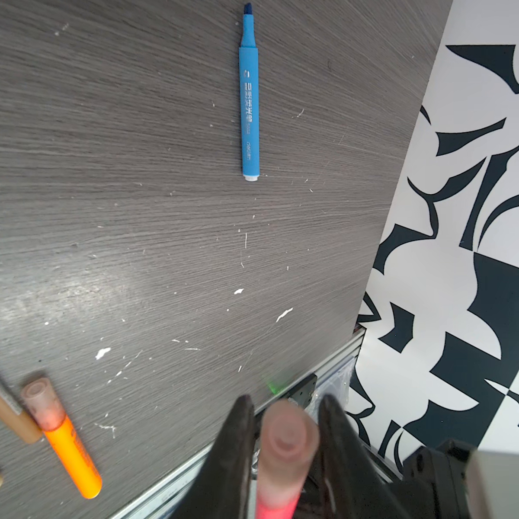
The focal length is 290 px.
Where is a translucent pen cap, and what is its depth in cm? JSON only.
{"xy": [38, 395], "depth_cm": 19.2}
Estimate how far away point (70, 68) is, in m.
0.157
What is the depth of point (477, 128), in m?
0.521
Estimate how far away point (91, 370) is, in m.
0.226
